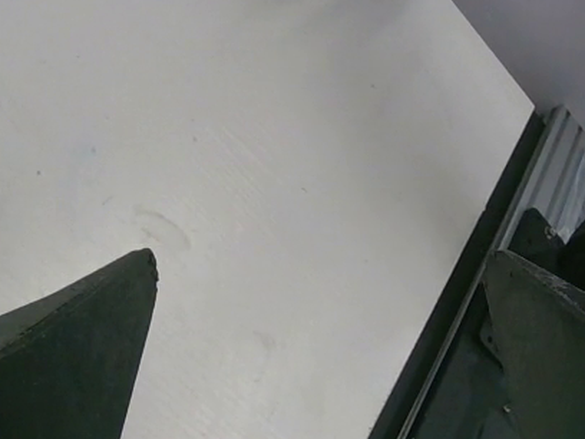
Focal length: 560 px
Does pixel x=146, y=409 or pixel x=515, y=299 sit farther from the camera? pixel x=146, y=409
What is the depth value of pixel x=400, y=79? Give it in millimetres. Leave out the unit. 595
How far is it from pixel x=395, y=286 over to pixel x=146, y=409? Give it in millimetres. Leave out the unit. 239
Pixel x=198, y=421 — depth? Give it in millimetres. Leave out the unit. 386
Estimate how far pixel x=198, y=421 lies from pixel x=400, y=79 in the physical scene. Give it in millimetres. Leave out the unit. 397
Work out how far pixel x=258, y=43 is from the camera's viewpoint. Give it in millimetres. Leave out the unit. 506
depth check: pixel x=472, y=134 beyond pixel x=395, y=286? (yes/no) Yes.
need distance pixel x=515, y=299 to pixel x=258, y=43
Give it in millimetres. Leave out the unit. 429
